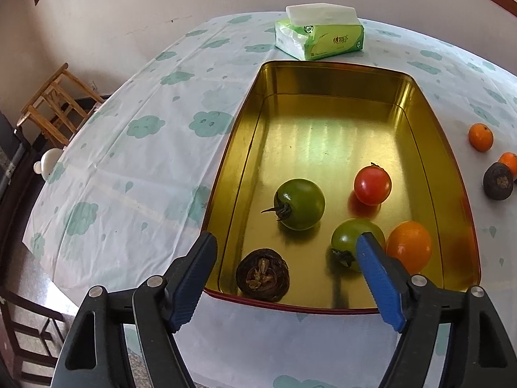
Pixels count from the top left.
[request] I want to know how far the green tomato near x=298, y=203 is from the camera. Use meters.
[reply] 0.149 m
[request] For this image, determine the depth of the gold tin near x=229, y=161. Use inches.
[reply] 6.3 in
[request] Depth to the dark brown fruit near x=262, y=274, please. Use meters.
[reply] 0.130 m
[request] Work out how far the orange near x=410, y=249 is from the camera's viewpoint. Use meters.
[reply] 0.127 m
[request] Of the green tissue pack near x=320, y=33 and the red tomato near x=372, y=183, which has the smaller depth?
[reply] the red tomato
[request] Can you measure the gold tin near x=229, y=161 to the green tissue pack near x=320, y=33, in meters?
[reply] 0.265 m
